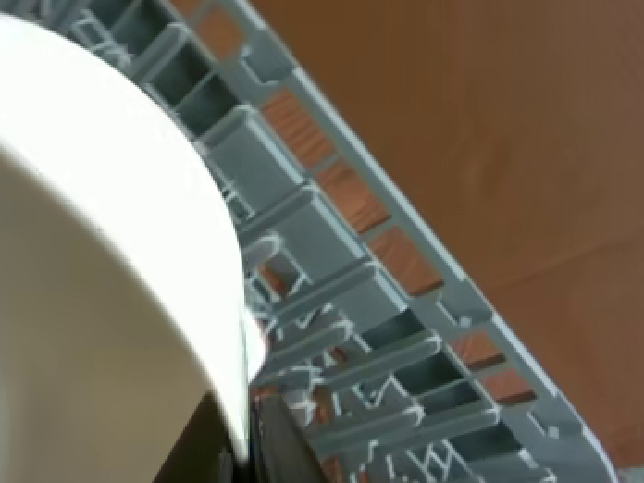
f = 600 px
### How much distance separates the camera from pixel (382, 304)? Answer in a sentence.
The depth of pixel (382, 304) is 384 mm.

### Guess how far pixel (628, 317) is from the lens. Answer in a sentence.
The distance from the camera to pixel (628, 317) is 540 mm.

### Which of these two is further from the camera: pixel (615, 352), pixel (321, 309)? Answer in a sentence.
In terms of distance to the camera, between pixel (615, 352) and pixel (321, 309) the larger belongs to pixel (615, 352).

